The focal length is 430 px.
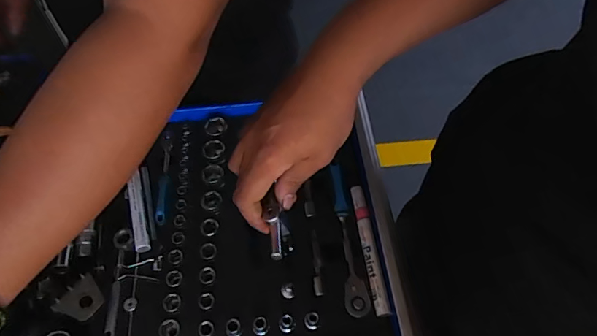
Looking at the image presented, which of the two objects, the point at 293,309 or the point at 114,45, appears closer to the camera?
the point at 114,45

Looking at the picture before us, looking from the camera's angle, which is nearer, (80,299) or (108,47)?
(108,47)

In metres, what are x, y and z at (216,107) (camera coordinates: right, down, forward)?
(-0.105, -0.078, 0.554)

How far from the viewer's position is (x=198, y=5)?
0.31 m

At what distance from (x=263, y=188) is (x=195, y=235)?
157 millimetres

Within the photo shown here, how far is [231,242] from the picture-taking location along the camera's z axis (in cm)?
46.3

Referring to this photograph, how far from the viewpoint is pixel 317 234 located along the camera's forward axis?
1.569 ft

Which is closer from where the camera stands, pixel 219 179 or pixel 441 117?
pixel 219 179

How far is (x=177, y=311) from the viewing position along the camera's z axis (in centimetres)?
42.5

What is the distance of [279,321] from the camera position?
16.42 inches

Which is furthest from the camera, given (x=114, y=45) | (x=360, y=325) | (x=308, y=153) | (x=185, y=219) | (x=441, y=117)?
(x=441, y=117)

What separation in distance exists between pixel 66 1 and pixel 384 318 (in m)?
0.55

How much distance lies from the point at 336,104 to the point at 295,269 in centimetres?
19.8

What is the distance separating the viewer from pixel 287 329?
0.41 m

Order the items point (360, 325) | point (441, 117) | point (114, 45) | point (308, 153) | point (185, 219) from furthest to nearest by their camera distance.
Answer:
point (441, 117), point (185, 219), point (360, 325), point (308, 153), point (114, 45)

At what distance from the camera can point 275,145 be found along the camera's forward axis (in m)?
0.33

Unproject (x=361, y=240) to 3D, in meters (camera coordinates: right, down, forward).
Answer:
(0.066, 0.076, 0.453)

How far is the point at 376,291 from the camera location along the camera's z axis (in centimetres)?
42.1

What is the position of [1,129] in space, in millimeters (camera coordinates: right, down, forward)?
(-307, -40, 447)

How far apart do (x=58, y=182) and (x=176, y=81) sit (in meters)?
0.11

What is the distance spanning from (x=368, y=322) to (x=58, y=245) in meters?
0.28

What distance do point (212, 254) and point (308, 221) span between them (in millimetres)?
111

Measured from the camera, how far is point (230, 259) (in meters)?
0.45
